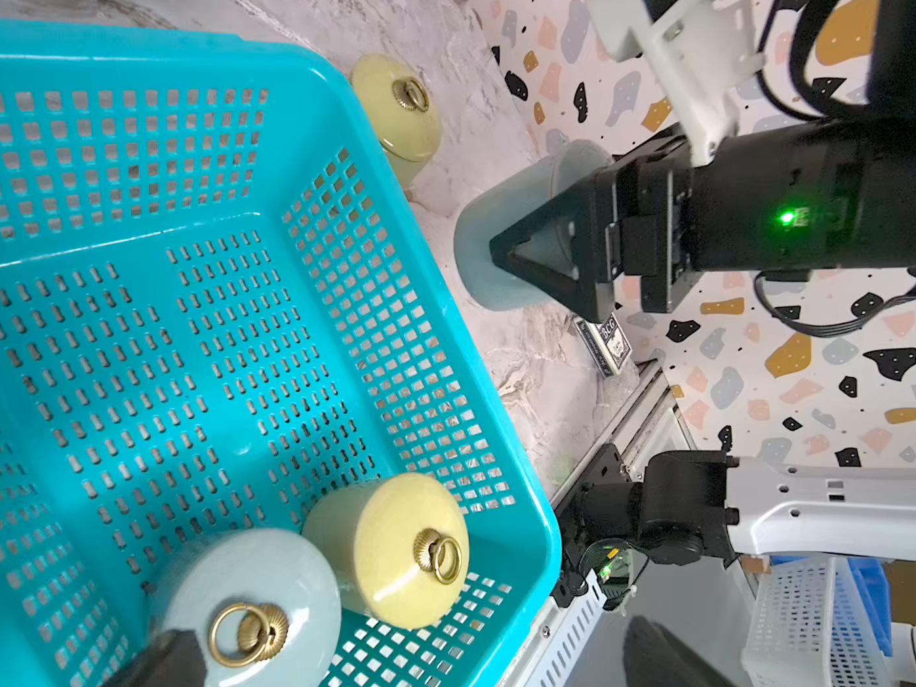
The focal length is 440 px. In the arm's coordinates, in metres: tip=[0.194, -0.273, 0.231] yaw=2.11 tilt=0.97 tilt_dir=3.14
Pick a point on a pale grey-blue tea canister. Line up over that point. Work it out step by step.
Pale grey-blue tea canister: pixel (261, 628)
Going straight down, the gripper lands at: (247, 600)
Error right in the picture ≈ 0.007 m
Error up in the picture ≈ -0.010 m
Picture right, in the arm's axes = (cos(yaw), sin(yaw)) = (cos(2.11), sin(2.11)) = (-0.513, 0.858)
Picture up, in the arm's axes = (-sin(yaw), cos(yaw)) = (-0.858, -0.513)
Move = error right · picture right + error up · picture up = 0.007 · (-0.513, 0.858) + (-0.010) · (-0.858, -0.513) = (0.005, 0.011) m
Goal = tip + move = (0.194, -0.273) + (0.005, 0.011) = (0.199, -0.262) m
Distance to move = √(0.005² + 0.011²) = 0.012 m
Lined up already (within 0.02 m)? 0.012 < 0.02, so yes
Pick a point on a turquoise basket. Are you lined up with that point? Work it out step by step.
Turquoise basket: pixel (65, 36)
Going straight down, the gripper lands at: (247, 600)
Error right in the picture ≈ -0.101 m
Error up in the picture ≈ 0.206 m
Picture right, in the arm's axes = (cos(yaw), sin(yaw)) = (cos(2.11), sin(2.11)) = (-0.513, 0.858)
Picture up, in the arm's axes = (-sin(yaw), cos(yaw)) = (-0.858, -0.513)
Move = error right · picture right + error up · picture up = -0.101 · (-0.513, 0.858) + 0.206 · (-0.858, -0.513) = (-0.125, -0.192) m
Goal = tip + move = (0.194, -0.273) + (-0.125, -0.192) = (0.069, -0.465) m
Distance to move = √((-0.125)² + (-0.192)²) = 0.229 m
Lined up (within 0.02 m)? 0.229 ≥ 0.02, so no
